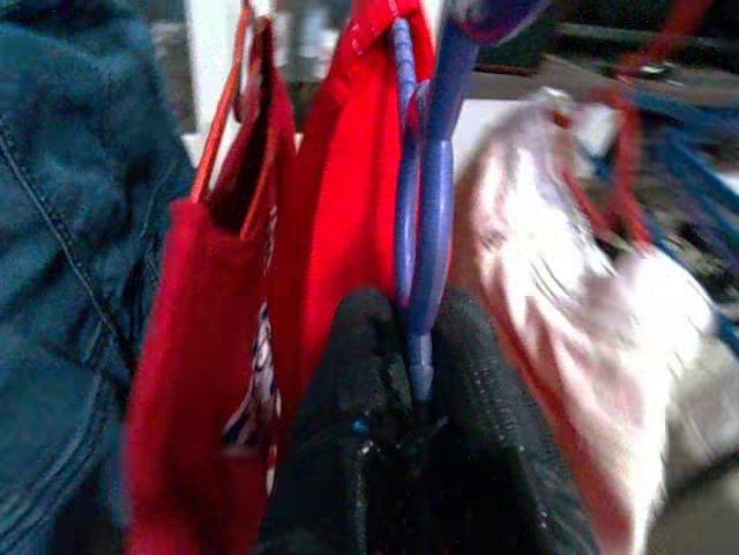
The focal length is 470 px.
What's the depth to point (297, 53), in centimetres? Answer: Approx. 82 cm.
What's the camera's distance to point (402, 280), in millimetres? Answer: Approx. 81 mm.
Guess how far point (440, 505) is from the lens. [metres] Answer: Approx. 0.06 m.
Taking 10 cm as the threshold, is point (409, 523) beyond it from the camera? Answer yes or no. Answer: No.
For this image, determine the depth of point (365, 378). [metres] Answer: Approx. 0.06 m.
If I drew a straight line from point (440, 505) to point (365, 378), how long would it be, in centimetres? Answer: Approx. 2 cm.
